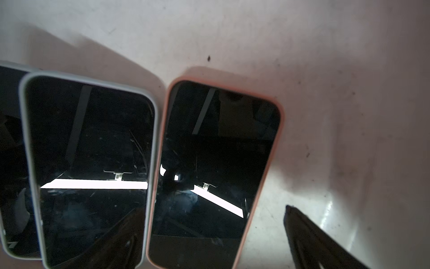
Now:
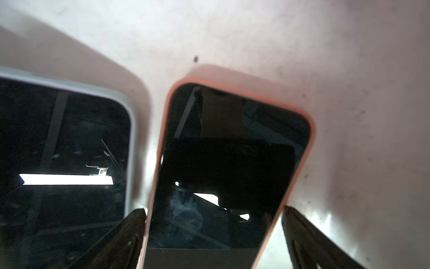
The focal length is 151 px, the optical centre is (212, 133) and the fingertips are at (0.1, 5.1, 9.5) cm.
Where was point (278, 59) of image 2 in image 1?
[275, 54]
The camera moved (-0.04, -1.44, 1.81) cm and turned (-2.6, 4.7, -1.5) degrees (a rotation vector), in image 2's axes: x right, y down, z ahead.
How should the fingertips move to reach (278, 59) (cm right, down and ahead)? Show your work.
In image 1: (275, 54)
Lens distortion: small
Corrected for the turn = (275, 54) rotated by (2.6, -4.7, 1.5) degrees = (264, 49)
Shift in x = 264 - 278 = -14 px
Pixels from centre = 264 - 212 = 52 px
Depth = (focal length × move right - pixels from centre × move ahead) / shift = (151 × (-0.04) - 52 × 1.81) / (-14) = (-6.04 - 94.12) / (-14) = -100.16 / (-14) = 7.2 cm
Right of the camera ≈ 3.1 cm
Down from the camera ≈ -3.3 cm
From the fingertips = (right, down, depth) - fingertips = (3.1, -3.3, 7.2) - (0.1, 5.1, 9.5) = (3.0, -8.4, -2.3) cm
If I closed now, would that point be between the fingertips? no
